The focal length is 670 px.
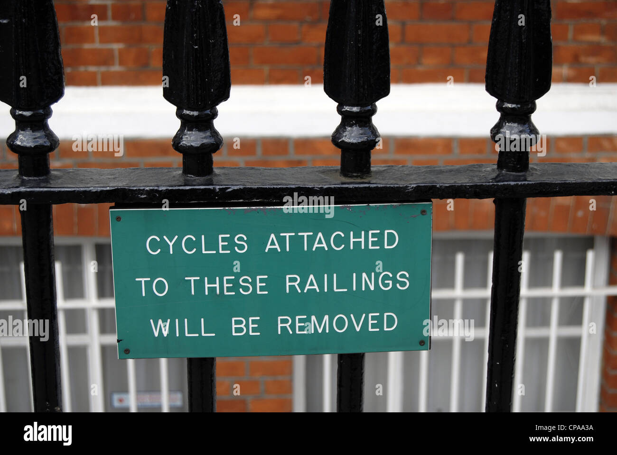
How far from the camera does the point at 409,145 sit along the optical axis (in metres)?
2.87

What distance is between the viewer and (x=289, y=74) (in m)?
2.82

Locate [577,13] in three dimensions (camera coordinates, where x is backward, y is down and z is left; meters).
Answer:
(-2.81, -0.90, -1.13)

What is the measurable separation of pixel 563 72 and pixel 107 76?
1.94 m

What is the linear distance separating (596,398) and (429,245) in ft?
9.26

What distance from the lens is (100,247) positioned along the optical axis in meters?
3.31

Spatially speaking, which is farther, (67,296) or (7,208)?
(67,296)

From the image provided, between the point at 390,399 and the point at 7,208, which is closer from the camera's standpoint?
the point at 7,208

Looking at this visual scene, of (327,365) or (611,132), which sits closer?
(611,132)

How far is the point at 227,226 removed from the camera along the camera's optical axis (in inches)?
43.4

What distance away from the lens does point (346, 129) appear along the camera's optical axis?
3.67 ft

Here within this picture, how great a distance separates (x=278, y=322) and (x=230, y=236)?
0.57 feet

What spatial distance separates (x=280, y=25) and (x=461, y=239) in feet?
4.52

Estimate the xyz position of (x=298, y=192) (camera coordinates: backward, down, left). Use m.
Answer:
(-1.09, -0.06, 0.02)

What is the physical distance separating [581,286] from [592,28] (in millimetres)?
1351

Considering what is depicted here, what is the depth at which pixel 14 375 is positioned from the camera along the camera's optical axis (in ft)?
11.6

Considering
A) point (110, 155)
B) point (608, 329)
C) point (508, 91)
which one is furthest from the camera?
point (608, 329)

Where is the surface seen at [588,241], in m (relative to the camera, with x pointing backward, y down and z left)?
(-3.38, 0.07, -1.42)

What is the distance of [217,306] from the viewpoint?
114 centimetres

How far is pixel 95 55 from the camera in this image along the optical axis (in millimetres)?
2789

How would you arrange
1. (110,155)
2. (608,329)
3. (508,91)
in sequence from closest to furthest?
(508,91), (110,155), (608,329)

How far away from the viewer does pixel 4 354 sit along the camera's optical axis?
11.5ft

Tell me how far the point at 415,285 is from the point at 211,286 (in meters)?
0.35
